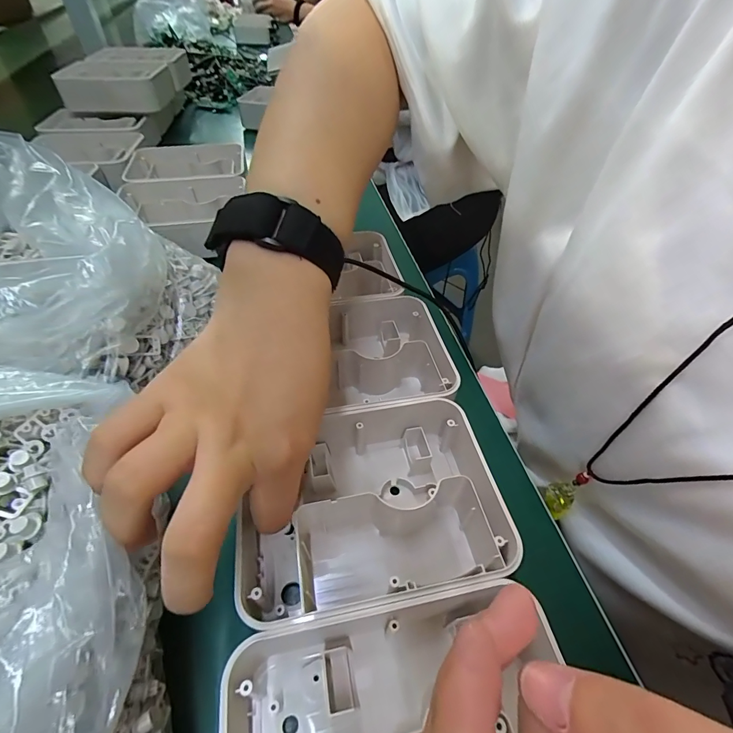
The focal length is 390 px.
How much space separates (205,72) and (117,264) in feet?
2.379

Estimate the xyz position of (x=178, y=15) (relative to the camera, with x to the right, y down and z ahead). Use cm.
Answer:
(-42.9, -80.0, 88.8)

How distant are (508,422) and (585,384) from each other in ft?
0.501

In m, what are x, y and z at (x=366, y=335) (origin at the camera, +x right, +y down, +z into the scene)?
(0.000, -0.025, 0.316)

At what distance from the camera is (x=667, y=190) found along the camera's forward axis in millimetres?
154

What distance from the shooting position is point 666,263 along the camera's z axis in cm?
15.6

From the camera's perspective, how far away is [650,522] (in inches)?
6.87

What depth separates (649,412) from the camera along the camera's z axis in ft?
0.552

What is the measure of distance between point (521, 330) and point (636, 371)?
11.2 cm

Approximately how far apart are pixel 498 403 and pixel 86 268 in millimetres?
340

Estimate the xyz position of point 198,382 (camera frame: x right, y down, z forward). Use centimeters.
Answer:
(-6.9, 0.7, 16.0)

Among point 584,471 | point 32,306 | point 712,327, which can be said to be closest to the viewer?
point 712,327

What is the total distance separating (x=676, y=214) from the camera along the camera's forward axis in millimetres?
152

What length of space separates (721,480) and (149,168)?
54.8 cm

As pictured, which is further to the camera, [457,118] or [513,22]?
[457,118]

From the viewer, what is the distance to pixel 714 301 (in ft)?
0.475

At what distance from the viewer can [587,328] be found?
0.190 metres

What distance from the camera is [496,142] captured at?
23.6 cm

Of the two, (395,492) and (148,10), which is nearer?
(395,492)

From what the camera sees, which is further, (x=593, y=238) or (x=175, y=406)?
(x=593, y=238)

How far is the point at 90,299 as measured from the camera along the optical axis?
201 millimetres

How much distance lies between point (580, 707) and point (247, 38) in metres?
1.360

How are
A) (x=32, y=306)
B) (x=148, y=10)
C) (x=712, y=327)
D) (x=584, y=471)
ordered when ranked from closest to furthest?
(x=712, y=327), (x=32, y=306), (x=584, y=471), (x=148, y=10)
